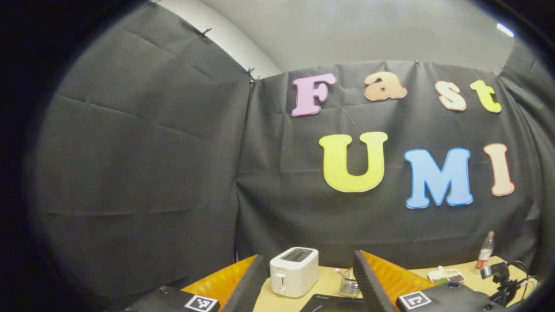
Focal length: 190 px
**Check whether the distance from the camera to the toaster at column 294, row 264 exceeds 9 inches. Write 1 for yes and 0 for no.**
1

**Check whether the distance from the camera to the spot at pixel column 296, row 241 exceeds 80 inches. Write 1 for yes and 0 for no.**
0

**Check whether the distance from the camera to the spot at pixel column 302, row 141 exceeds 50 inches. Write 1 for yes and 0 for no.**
0

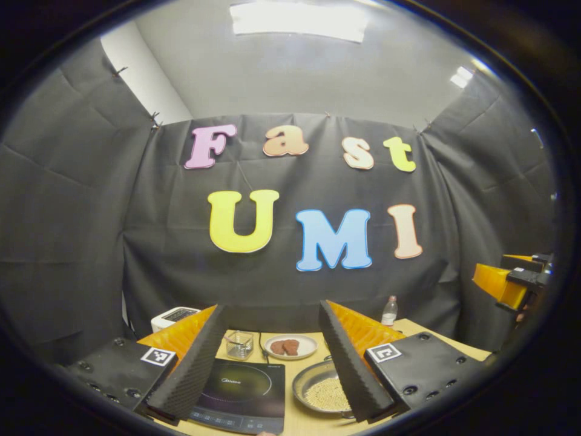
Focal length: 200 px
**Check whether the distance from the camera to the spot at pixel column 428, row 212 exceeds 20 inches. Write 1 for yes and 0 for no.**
1

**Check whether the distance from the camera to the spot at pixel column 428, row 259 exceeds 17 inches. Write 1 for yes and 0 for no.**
1

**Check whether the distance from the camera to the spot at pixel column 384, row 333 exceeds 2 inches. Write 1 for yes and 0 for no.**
1

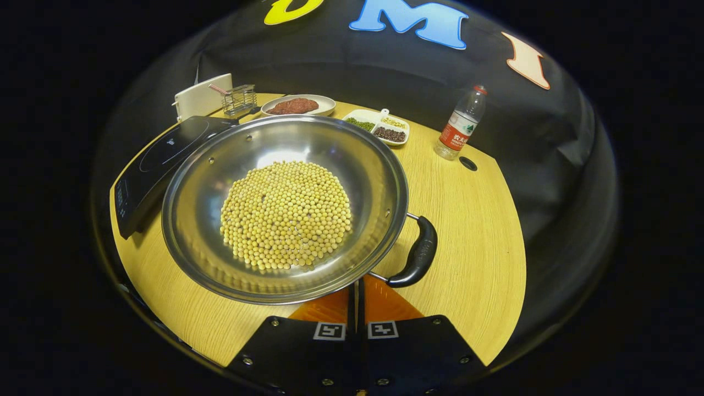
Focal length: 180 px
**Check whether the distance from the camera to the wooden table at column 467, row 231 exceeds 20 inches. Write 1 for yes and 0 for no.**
0

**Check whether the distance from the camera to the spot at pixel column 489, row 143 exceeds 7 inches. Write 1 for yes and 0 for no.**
1

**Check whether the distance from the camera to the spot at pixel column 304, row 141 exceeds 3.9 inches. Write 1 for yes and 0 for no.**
1

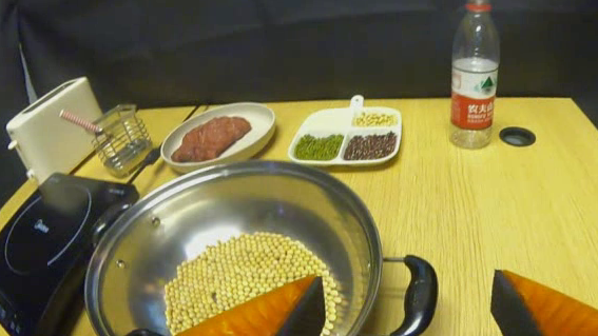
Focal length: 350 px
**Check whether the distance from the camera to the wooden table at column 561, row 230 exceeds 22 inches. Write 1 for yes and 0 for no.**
0

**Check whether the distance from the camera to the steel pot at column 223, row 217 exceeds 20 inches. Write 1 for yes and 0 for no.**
0

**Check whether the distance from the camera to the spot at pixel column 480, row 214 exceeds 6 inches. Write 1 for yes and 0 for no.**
1

